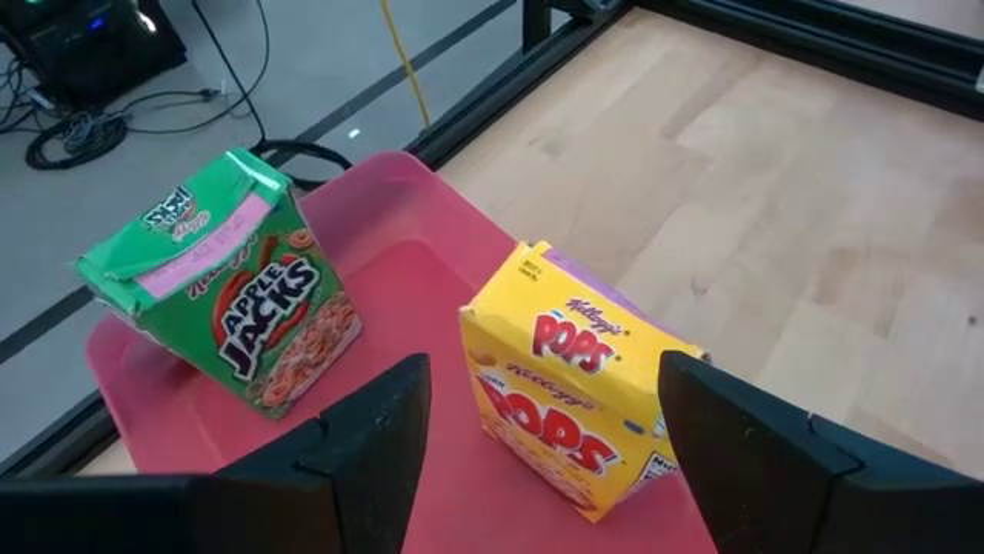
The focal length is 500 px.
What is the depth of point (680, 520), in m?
0.232
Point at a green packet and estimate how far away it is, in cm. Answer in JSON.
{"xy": [212, 274], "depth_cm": 19.1}
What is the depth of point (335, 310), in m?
0.261
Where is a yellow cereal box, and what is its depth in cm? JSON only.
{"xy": [565, 347], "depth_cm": 14.7}
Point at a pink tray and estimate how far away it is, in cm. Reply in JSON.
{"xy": [415, 248], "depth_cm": 32.5}
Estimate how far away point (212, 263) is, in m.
0.189
